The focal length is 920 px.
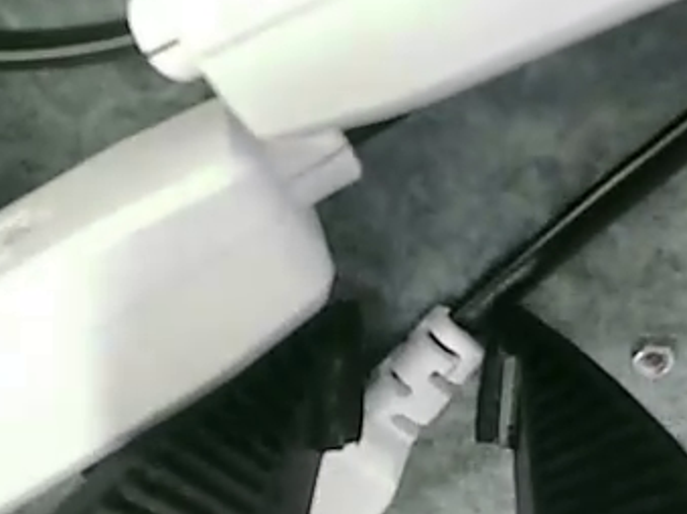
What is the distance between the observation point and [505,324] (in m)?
0.125

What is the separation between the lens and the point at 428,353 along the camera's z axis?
128mm

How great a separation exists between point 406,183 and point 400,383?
1.16 inches

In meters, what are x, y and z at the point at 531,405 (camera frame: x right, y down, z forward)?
(0.022, 0.017, 0.107)

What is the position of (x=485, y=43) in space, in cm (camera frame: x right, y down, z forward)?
(1.3, -1.9, 8.0)

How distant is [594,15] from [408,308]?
0.202ft

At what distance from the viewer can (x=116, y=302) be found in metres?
0.101

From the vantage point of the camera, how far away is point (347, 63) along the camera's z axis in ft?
0.275

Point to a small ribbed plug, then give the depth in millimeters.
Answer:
(377,464), 135 millimeters

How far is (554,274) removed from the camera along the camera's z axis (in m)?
0.125

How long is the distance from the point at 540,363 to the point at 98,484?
0.052 metres

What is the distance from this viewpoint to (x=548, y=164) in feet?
0.383

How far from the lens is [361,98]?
0.281ft

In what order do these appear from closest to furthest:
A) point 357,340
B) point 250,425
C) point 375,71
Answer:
point 375,71, point 250,425, point 357,340

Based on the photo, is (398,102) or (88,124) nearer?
(398,102)

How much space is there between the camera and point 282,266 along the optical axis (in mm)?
102

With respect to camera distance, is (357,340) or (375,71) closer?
(375,71)
